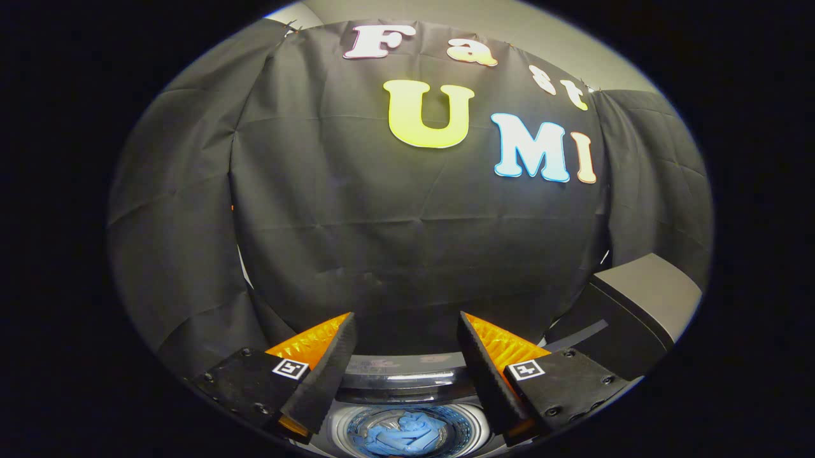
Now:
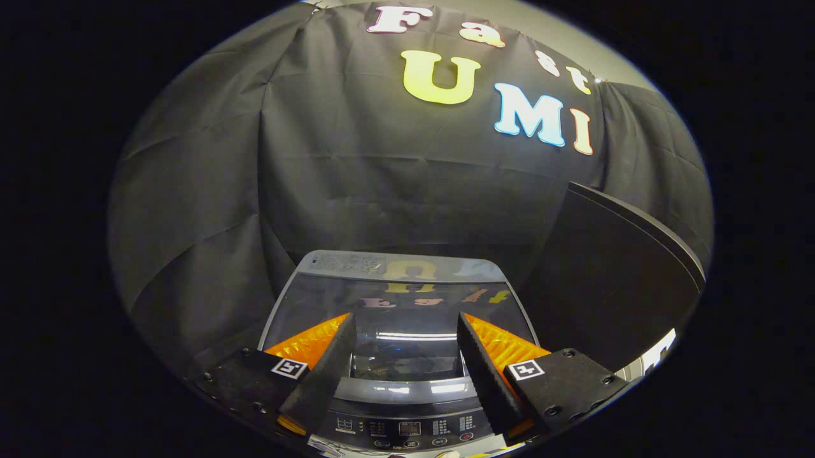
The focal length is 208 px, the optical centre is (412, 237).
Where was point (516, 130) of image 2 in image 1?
[518, 170]
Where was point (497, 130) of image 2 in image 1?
[498, 174]
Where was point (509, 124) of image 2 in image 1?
[510, 164]
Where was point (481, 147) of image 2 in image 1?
[481, 197]
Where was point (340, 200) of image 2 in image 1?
[332, 272]
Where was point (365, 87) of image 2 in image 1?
[344, 136]
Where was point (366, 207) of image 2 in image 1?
[360, 277]
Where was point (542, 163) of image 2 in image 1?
[547, 204]
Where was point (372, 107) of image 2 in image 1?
[355, 161]
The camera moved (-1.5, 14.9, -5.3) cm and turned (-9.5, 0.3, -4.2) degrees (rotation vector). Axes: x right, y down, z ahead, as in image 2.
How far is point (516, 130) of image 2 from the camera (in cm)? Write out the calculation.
Match in image 1: (518, 170)
Lens distortion: too large to triangulate
Depth ≈ 67.3 cm
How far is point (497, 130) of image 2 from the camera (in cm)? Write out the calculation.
Match in image 1: (498, 174)
Lens distortion: too large to triangulate
Depth ≈ 67.4 cm
